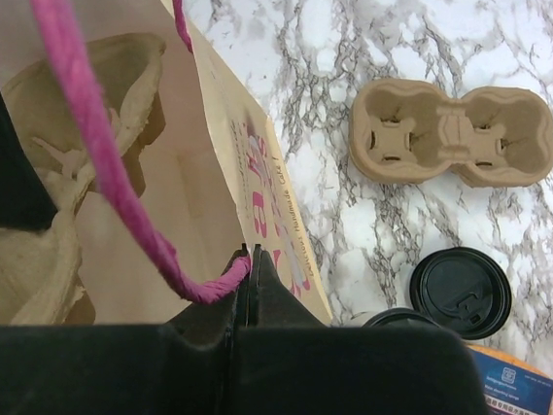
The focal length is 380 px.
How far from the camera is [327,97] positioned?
0.457 m

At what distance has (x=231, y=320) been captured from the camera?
3.22 inches

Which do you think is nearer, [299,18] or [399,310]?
[399,310]

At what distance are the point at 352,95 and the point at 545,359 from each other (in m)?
0.371

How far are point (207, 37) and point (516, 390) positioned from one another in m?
0.513

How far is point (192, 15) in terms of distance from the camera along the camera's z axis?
46.0 centimetres

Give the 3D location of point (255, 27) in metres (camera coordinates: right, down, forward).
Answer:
(-0.026, -0.219, 0.464)

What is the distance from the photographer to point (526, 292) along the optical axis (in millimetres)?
439

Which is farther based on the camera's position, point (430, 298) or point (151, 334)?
point (430, 298)

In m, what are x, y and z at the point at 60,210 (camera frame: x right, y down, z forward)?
(-0.083, 0.001, 0.144)

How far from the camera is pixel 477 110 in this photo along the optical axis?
418mm

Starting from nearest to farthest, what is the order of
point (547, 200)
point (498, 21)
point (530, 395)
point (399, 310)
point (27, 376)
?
point (27, 376), point (399, 310), point (530, 395), point (547, 200), point (498, 21)

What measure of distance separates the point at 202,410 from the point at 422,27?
53.4 cm

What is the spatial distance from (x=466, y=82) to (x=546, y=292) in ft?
0.874

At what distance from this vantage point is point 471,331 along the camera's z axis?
1.272 ft

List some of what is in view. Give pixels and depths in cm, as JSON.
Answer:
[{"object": "takeout coffee", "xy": [461, 291], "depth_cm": 39.8}, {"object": "marble bench", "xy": [344, 32], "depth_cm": 47.2}]

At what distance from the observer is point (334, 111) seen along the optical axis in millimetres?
455

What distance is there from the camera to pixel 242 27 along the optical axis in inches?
18.21
